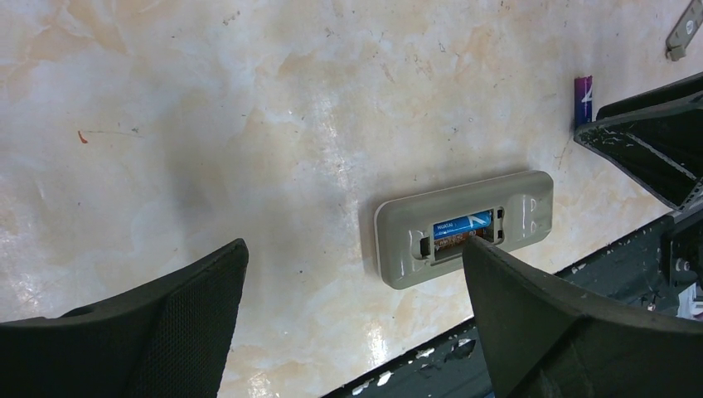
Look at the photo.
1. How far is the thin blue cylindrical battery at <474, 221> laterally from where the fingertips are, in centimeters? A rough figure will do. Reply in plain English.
The arm's lateral step to align the jaws with the thin blue cylindrical battery at <474, 221> is 7 cm right.
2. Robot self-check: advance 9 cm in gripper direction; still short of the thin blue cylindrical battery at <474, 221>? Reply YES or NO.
NO.
